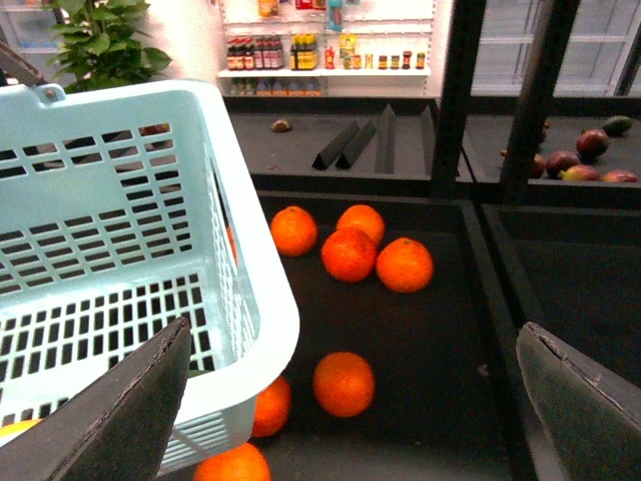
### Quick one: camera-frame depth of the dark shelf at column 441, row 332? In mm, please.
625 mm

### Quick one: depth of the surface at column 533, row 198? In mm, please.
852 mm

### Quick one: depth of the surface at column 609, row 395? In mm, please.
73 mm

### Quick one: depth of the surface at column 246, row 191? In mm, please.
239 mm

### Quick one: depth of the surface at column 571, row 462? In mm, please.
82 mm

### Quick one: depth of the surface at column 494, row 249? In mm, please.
718 mm

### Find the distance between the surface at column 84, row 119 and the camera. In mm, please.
310 mm

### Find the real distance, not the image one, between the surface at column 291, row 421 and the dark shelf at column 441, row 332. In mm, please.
276 mm

